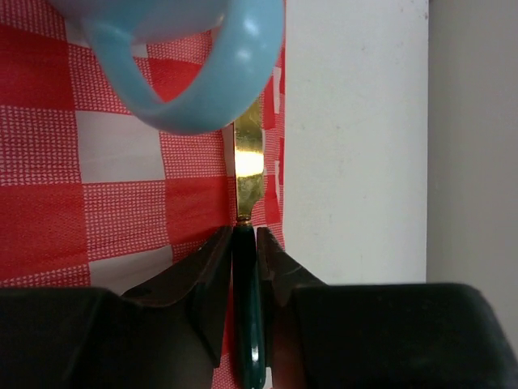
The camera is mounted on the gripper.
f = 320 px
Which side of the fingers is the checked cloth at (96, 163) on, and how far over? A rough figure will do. left by 0.06 metres
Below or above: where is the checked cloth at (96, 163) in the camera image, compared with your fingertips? above
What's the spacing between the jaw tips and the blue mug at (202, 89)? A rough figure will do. ~0.10 metres
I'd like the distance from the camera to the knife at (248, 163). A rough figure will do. ~0.15 metres
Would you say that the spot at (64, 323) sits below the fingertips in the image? yes
